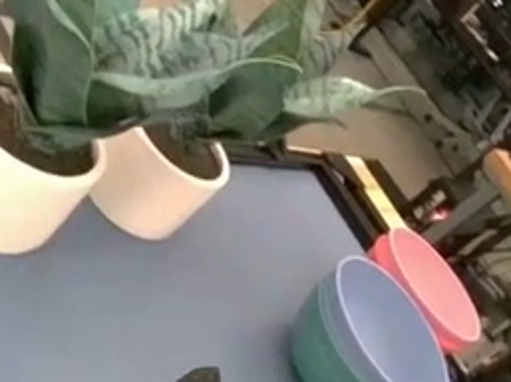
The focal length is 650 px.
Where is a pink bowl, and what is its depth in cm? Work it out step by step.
Position in the image: (402, 251)
Opposite edges: (388, 234), (472, 341)
Apparent size = √((472 − 388)² + (341 − 234)²) = 136 px
True size ≈ 15.0 cm
Depth = focal length × true size ÷ apparent size = 650 × 15.0 ÷ 136 = 71.7 cm
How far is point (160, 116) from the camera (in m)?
0.354
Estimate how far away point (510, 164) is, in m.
2.086
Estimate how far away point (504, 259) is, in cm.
281.4
